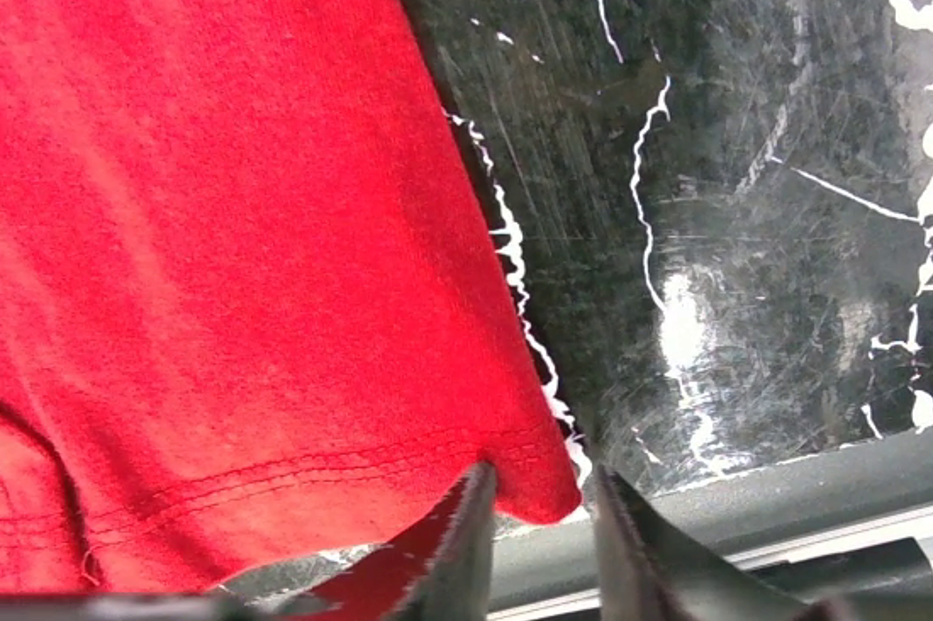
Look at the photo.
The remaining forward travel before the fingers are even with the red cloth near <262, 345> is 14 millimeters.
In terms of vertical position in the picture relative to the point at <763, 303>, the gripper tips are further down.
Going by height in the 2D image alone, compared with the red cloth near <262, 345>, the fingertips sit lower.
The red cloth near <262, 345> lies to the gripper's left.
